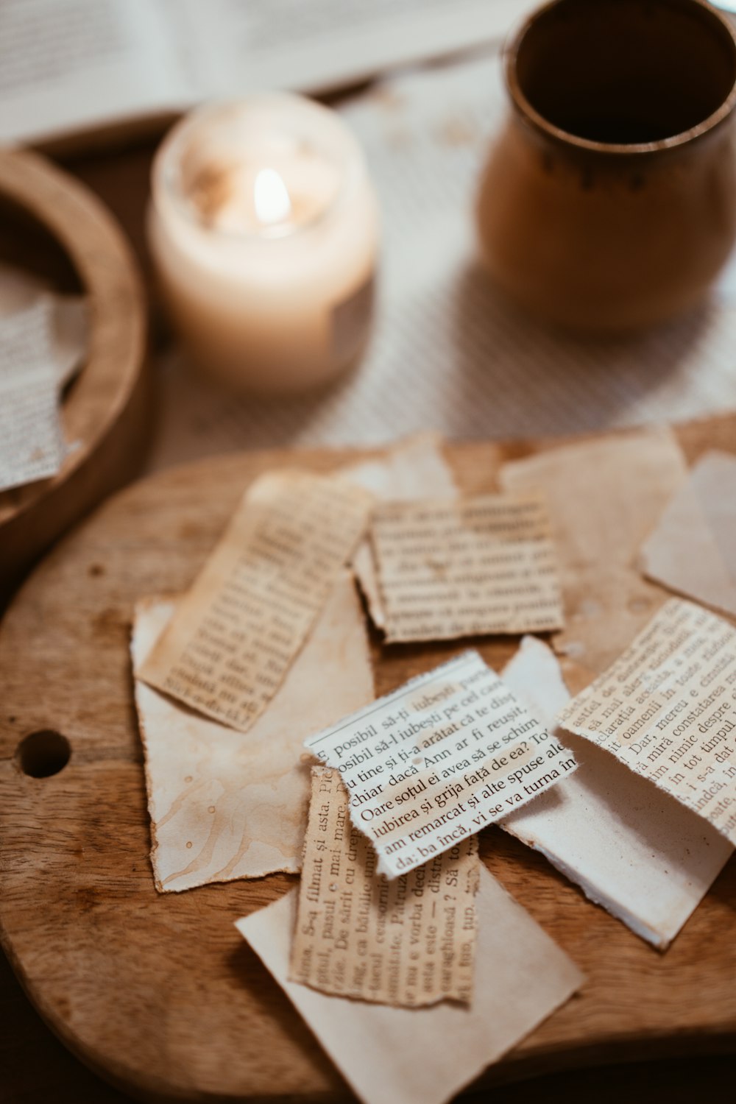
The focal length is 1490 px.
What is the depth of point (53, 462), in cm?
41.8
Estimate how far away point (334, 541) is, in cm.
41.9
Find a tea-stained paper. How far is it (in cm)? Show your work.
Position in the image: (241, 770)
Edges: (159, 890), (351, 581)
Size in the image = sqrt((351 - 159)^2 + (890 - 581)^2) = 364 px
True size: about 9.5 cm
Distance = focal length * true size / size in the image = 1490 * 9.5 / 364 = 38.9 cm
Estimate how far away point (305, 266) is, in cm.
45.1
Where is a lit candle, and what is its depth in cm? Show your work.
Position in the image: (266, 240)
Edges: (249, 98), (286, 390)
Size in the image = sqrt((286 - 249)^2 + (390 - 98)^2) = 294 px
True size: about 9.2 cm
Distance = focal length * true size / size in the image = 1490 * 9.2 / 294 = 46.6 cm
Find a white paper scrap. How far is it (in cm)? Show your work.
Position in the image: (439, 762)
Edges: (349, 793), (539, 724)
Size in the image = sqrt((539 - 349)^2 + (793 - 724)^2) = 202 px
True size: about 5.1 cm
Distance = focal length * true size / size in the image = 1490 * 5.1 / 202 = 37.6 cm
